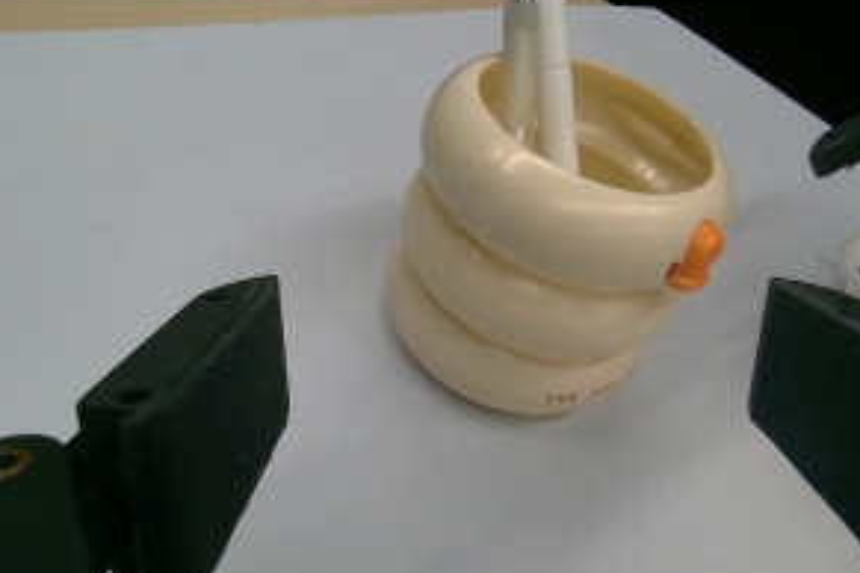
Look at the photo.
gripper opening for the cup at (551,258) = 97 millimetres.
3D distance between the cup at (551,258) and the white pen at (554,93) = 67 millimetres.
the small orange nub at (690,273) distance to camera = 184 millimetres.
